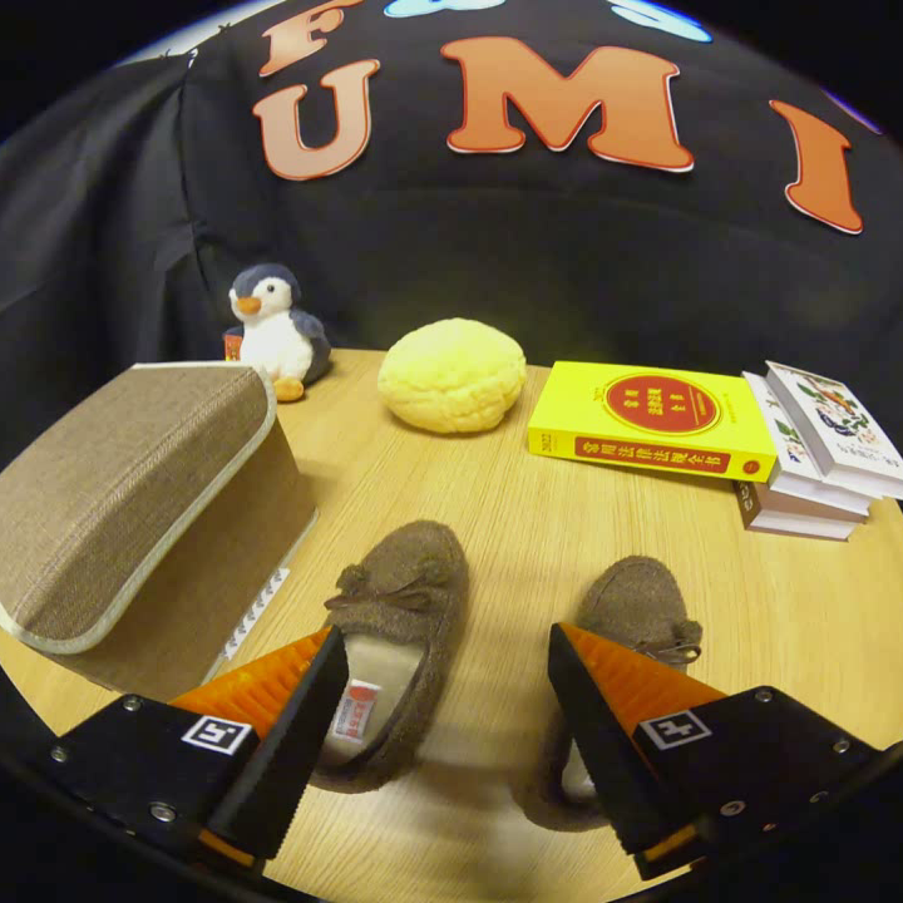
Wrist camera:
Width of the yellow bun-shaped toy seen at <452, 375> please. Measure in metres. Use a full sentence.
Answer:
Measured across, the yellow bun-shaped toy seen at <452, 375> comes to 0.157 m.
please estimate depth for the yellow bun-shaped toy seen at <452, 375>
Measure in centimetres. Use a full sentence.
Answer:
The distance from the camera to the yellow bun-shaped toy seen at <452, 375> is 42.6 cm.
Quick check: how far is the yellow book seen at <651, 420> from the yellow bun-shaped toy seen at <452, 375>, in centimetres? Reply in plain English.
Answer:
Straight-line distance, the yellow book seen at <651, 420> to the yellow bun-shaped toy seen at <452, 375>: 21.8 cm.
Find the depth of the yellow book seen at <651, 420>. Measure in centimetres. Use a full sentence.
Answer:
The distance from the camera to the yellow book seen at <651, 420> is 39.3 cm.
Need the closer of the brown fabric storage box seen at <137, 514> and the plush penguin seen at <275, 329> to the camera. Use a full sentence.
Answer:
Of the plush penguin seen at <275, 329> and the brown fabric storage box seen at <137, 514>, the one nearer the lens is the brown fabric storage box.
